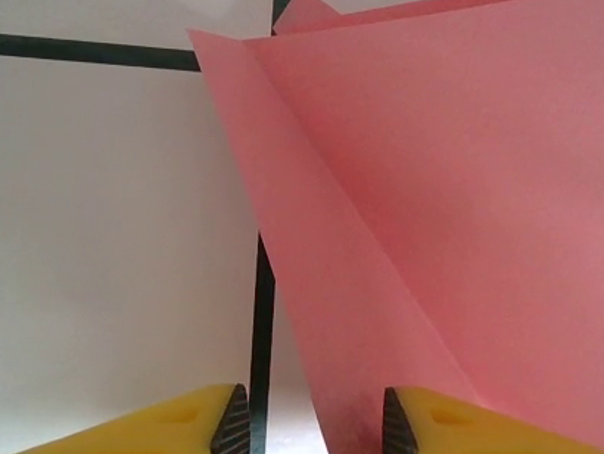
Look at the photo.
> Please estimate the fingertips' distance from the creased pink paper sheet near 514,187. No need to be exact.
The gap from the gripper tips to the creased pink paper sheet near 514,187 is around 63 mm.
